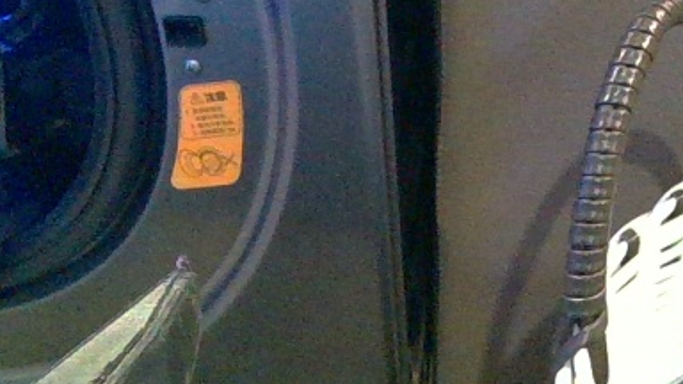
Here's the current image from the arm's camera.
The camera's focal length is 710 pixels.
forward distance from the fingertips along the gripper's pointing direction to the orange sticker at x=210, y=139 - 22.1 centimeters
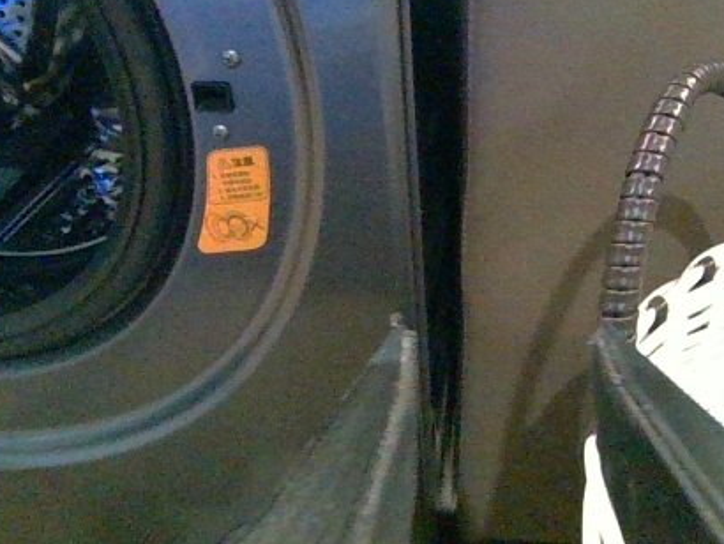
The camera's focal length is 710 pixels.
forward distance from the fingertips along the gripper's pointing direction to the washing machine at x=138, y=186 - 22.8 centimeters
